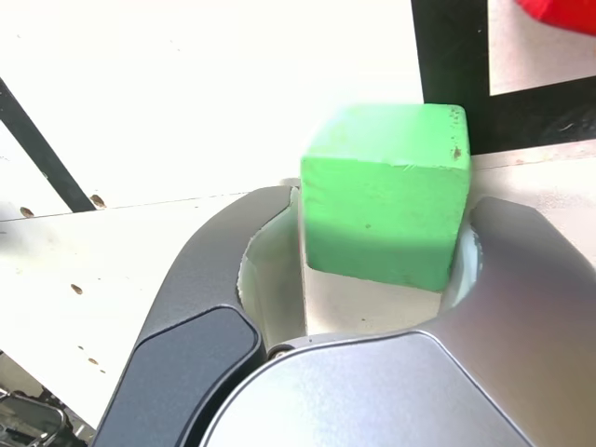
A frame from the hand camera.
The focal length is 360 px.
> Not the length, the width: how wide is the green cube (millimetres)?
40 millimeters
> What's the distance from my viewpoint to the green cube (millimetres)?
85 millimeters
